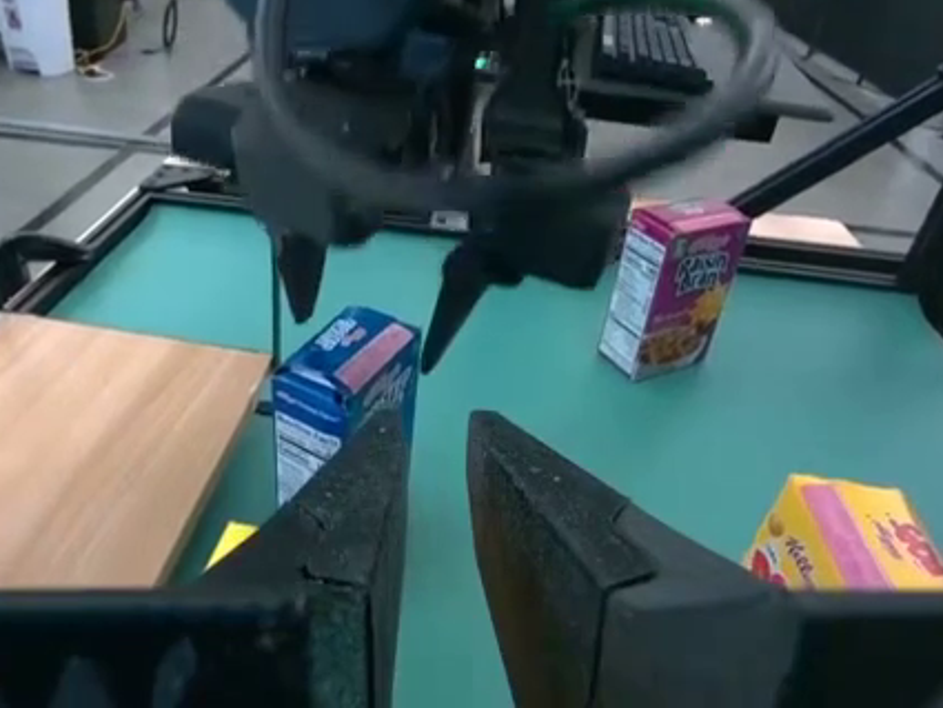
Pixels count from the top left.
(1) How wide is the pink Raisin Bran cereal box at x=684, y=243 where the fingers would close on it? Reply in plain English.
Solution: In reality, the pink Raisin Bran cereal box at x=684, y=243 is 8.0 centimeters wide.
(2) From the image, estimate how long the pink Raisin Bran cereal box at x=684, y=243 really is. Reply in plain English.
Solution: Judging from the image, the pink Raisin Bran cereal box at x=684, y=243 is about 12.9 centimeters long.
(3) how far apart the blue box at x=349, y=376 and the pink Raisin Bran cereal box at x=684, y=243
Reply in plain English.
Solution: The blue box at x=349, y=376 and the pink Raisin Bran cereal box at x=684, y=243 are 27.8 centimeters apart.
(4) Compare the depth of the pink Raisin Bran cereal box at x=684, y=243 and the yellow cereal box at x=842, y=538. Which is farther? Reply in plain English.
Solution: Of the pink Raisin Bran cereal box at x=684, y=243 and the yellow cereal box at x=842, y=538, the one farther from the camera is the pink Raisin Bran cereal box.
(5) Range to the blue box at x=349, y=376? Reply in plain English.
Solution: The camera depth at the blue box at x=349, y=376 is 31.4 centimeters.
